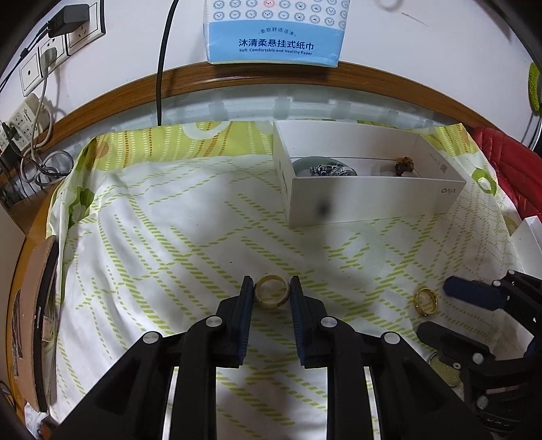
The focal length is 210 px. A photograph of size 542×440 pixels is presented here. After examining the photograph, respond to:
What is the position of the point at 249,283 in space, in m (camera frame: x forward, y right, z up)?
(0.112, -0.012, -0.036)

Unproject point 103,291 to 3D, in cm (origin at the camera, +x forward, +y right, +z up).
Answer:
(11.3, -12.7, -5.2)

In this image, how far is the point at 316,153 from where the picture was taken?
0.697 ft

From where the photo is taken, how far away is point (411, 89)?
0.733 ft

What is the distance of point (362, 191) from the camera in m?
0.136

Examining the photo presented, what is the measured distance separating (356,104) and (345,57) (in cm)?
8.1

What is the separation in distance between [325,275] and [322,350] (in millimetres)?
69

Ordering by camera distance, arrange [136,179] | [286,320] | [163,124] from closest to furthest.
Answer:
[286,320] → [136,179] → [163,124]

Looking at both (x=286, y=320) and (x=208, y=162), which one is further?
(x=208, y=162)

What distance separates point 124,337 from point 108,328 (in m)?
0.016

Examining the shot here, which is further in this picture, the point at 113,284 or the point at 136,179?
the point at 136,179

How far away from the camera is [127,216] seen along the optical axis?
157 millimetres

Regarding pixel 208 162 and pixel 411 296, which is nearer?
pixel 411 296

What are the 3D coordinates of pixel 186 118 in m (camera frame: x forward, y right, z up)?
(0.274, -0.129, 0.158)

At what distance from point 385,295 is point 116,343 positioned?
0.185 meters

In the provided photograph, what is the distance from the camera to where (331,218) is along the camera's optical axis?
0.155 m

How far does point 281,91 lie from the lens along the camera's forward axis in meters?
0.267

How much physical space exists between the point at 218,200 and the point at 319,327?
134 millimetres

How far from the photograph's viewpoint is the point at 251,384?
87 millimetres

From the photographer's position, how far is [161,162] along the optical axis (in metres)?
0.213

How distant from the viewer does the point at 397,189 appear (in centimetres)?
13.7

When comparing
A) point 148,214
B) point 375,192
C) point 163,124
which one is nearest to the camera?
point 375,192

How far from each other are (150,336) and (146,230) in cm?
11.0
